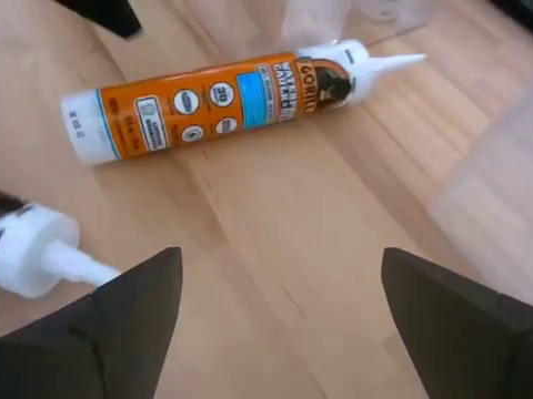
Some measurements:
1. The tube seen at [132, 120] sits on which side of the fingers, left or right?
left
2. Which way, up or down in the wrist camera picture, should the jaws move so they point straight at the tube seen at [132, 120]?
up
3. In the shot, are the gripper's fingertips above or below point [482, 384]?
above
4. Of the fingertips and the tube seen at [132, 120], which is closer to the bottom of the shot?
the fingertips
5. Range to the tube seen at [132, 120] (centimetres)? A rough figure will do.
23
